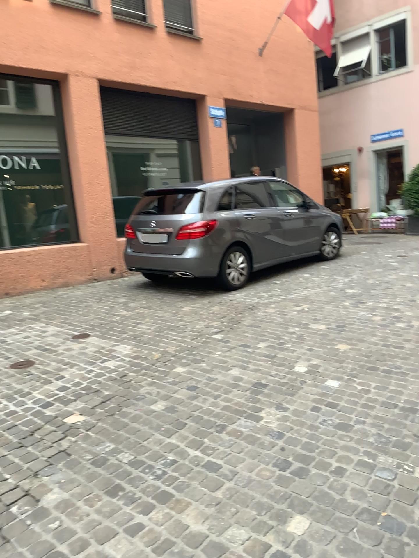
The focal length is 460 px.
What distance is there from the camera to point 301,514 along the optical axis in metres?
2.00

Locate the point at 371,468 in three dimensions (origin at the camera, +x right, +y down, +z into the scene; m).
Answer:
(0.80, 0.96, 2.27)

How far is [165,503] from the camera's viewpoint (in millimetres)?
2125

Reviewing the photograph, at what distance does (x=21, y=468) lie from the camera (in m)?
2.45

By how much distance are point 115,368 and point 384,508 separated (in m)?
2.30

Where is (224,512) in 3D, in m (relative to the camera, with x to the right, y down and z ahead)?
(0.07, 1.06, 2.05)

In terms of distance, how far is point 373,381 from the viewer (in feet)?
10.5

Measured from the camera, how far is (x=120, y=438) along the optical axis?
2.68m

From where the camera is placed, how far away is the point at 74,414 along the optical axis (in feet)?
9.79

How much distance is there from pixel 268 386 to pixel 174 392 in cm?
66

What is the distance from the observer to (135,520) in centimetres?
203

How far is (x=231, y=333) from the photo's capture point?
4.47 meters

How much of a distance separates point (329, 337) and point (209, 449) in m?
1.99

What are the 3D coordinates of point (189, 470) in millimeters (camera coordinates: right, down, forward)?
(-95, 1004, 2350)

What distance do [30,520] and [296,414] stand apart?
1.56 metres

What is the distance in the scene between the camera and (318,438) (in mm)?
2564
